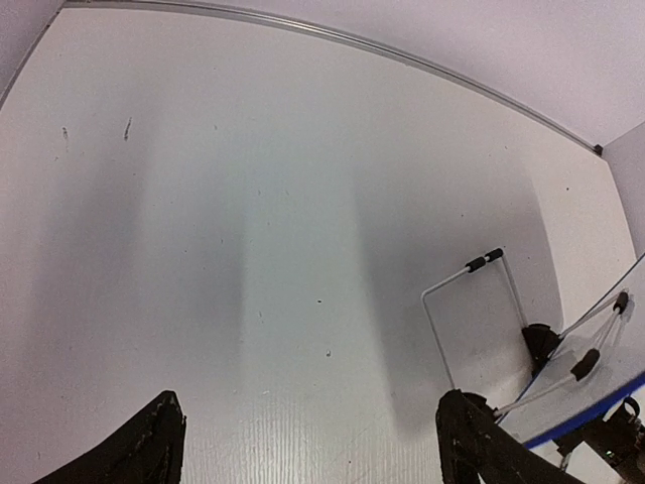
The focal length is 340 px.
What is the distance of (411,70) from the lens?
433mm

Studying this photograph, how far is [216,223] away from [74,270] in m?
0.124

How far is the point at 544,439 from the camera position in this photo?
157 mm

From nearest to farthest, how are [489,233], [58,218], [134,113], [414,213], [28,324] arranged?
[28,324], [58,218], [134,113], [414,213], [489,233]

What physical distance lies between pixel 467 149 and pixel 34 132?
49.5 cm

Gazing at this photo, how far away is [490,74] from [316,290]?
1.627ft

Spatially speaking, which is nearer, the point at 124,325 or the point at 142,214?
the point at 124,325

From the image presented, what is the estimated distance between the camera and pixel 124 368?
21.1cm

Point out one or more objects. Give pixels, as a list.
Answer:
- wire stand (484, 258)

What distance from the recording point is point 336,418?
9.76 inches

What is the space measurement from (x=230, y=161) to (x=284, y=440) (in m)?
0.237

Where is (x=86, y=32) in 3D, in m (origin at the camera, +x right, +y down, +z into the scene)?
(-0.267, -0.238, 0.292)

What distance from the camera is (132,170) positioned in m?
0.263

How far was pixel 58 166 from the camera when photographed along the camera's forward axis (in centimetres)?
24.0

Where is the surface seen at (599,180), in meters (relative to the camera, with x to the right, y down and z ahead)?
(0.621, -0.120, 0.562)

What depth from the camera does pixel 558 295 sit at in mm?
385

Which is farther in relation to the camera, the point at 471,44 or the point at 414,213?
the point at 471,44

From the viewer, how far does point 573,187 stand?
0.498 meters
